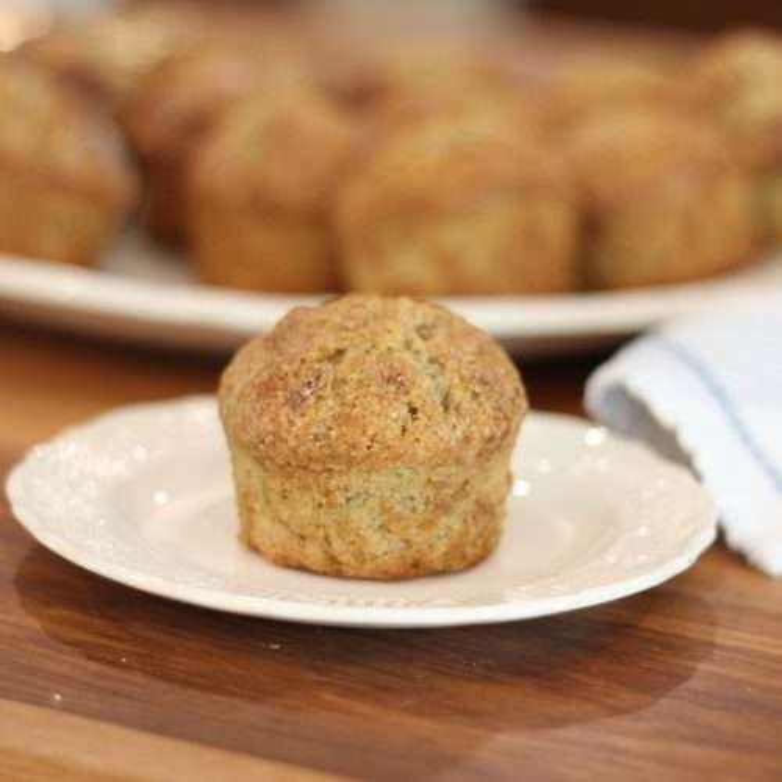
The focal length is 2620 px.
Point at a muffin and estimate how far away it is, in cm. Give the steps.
Pixel: (373, 438)
Opposite edges: (225, 432), (513, 444)
Apparent size = √((513 − 225)² + (444 − 432)²) = 288 px
Physical size ≈ 6.8 cm
Distance = focal length × physical size ÷ apparent size = 2620 × 6.8 ÷ 288 = 61.9 cm
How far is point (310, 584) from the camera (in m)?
0.618
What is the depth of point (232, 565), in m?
0.629
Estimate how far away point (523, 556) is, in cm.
64.4
